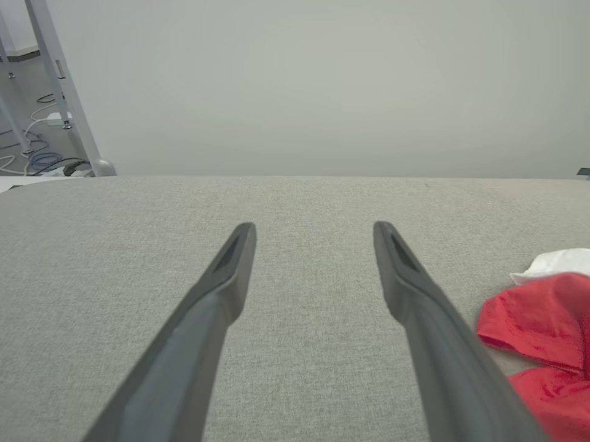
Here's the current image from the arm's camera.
<question>Is pixel (x=546, y=161) in excess of 100cm from the lens?
A: Yes
B: No</question>
<answer>B</answer>
<question>From the garment seen at (x=573, y=332), how far is pixel (x=306, y=79)?
A: 33cm
B: 54cm
C: 20cm</question>
<answer>B</answer>
<question>Is pixel (x=540, y=45) at less than 40cm from the camera?
A: No
B: Yes</question>
<answer>A</answer>
<question>Compute the depth of the garment seen at (x=573, y=332) in camera coordinates.
A: 22cm
B: 40cm
C: 130cm
D: 72cm</question>
<answer>A</answer>
